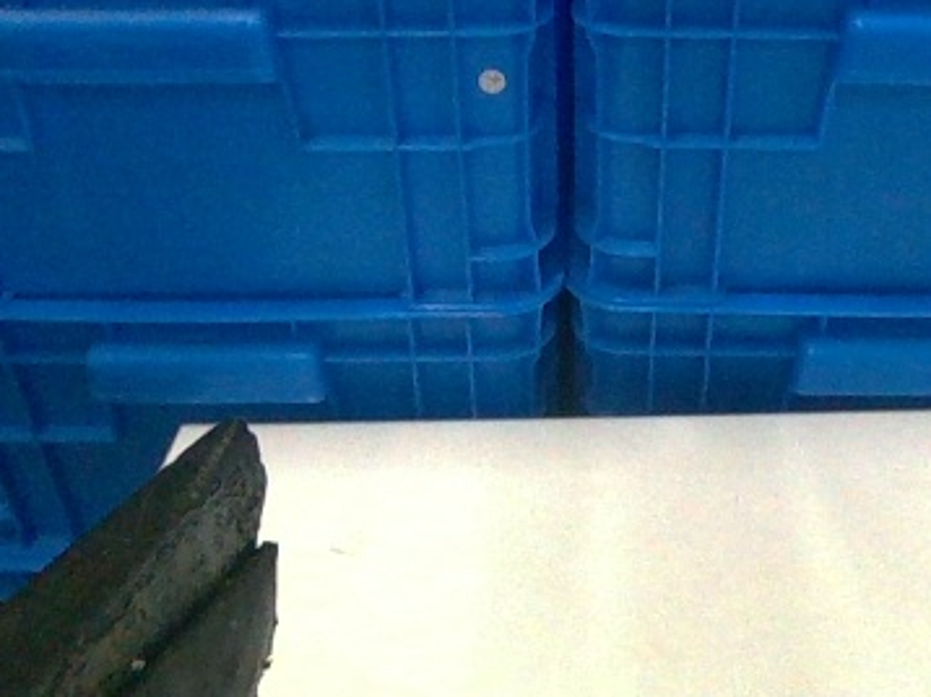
the crate near (183, 42) lateral offset from jaws ... left: 0.167 meters
jaw tips to the crate near (183, 42) forward along the gripper's pointing direction ... 0.295 meters
